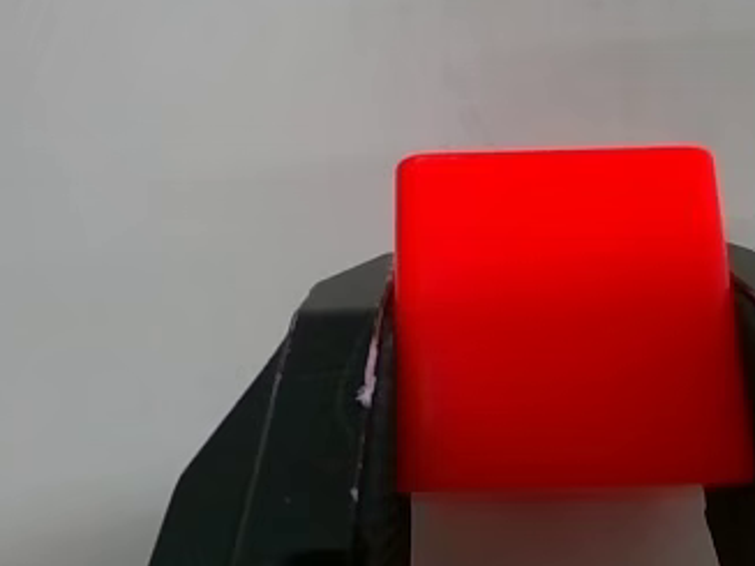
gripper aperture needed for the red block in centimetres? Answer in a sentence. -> The real width of the red block is roughly 2.9 cm.
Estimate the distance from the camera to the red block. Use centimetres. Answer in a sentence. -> Seen from the camera, the red block lies at a depth of 7.6 cm.
